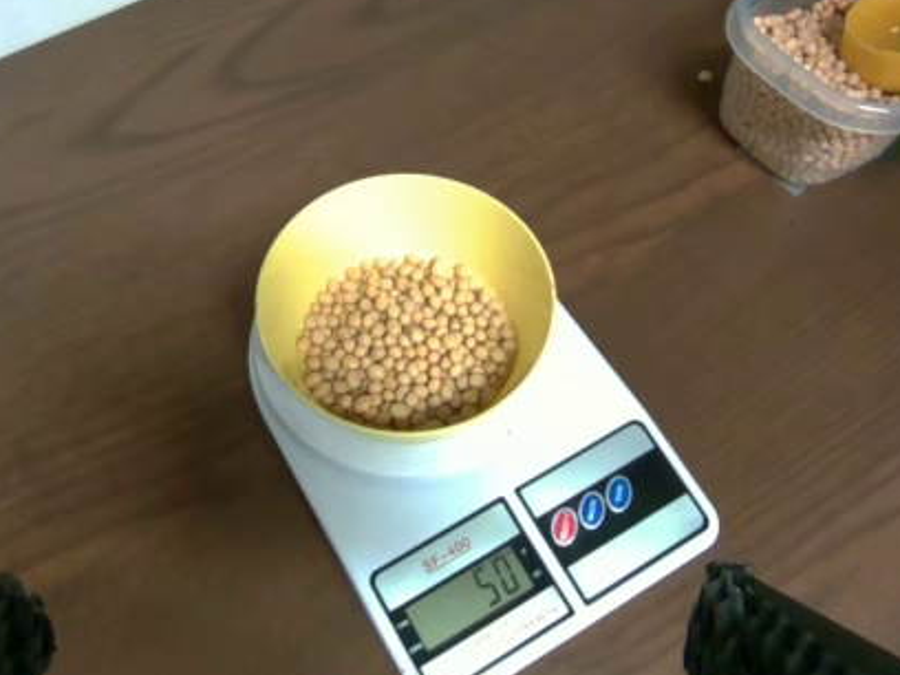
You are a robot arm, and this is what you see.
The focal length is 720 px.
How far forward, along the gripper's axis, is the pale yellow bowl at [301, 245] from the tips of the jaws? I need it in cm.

22.9cm

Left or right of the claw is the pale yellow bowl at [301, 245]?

Left

